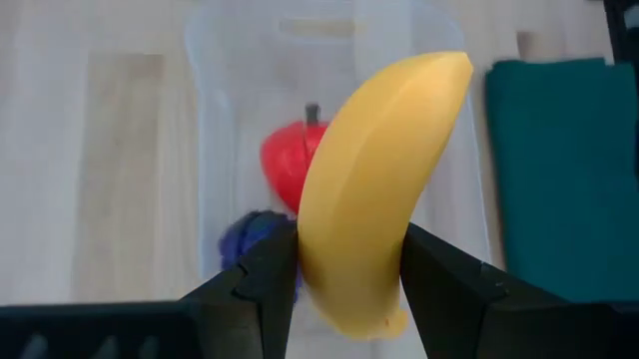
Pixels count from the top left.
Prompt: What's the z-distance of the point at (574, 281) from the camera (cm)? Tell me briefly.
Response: Roughly 23 centimeters.

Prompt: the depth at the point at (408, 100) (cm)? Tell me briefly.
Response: The point at (408, 100) sits about 9 centimeters away.

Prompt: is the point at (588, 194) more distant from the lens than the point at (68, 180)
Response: Yes

